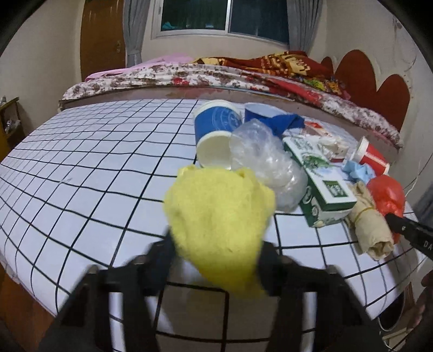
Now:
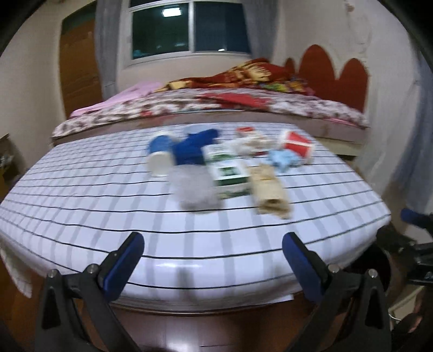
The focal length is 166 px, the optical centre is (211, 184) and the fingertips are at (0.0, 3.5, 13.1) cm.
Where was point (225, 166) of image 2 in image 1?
[326, 178]
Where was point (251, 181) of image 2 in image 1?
[355, 207]
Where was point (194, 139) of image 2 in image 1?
[274, 123]
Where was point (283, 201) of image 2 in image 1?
[389, 244]
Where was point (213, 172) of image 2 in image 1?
[320, 186]
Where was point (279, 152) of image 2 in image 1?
[360, 166]
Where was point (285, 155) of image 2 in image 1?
[366, 172]
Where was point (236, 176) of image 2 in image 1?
[347, 200]
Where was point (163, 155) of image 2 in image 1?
[231, 138]
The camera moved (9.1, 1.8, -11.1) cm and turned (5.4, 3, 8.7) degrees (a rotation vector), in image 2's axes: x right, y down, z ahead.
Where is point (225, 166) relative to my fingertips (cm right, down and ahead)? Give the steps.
Same point in image 1: (326, 178)
Lens distortion: too large to triangulate
Depth by eye ≈ 26.2 cm
Right of the camera = (x − centre x) × depth / focal length = (225 − 211) × 26.2 / 166 = 2.2 cm
Down from the camera = (y − centre y) × depth / focal length = (166 − 184) × 26.2 / 166 = -2.8 cm
Offset = (right, down, depth) − fingertips = (2.2, -2.8, 26.2) − (0.0, 3.5, 13.1) = (2.2, -6.3, 13.1) cm
If I closed now, would that point be between the fingertips? no
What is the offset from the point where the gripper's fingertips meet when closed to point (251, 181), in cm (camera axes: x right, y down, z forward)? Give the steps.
Same point in image 1: (355, 207)
Lens distortion: too large to triangulate
Depth by eye ≈ 23.9 cm
Right of the camera ≈ 5.9 cm
Down from the camera ≈ -0.5 cm
Offset = (right, down, depth) − fingertips = (5.9, -0.5, 23.9) − (0.0, 3.5, 13.1) = (5.9, -4.0, 10.8) cm
If I closed now, would that point be between the fingertips? no
